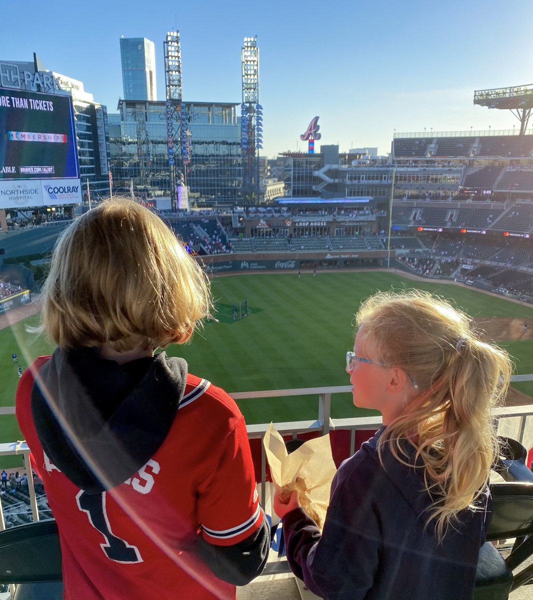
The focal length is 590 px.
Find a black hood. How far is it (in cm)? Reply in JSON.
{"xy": [104, 413], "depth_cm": 105.6}
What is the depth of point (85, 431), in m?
1.056
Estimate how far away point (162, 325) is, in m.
1.070
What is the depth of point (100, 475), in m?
1.061
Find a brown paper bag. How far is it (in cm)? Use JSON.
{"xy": [302, 472], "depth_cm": 113.0}
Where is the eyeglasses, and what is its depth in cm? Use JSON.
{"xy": [359, 359], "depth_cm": 111.3}
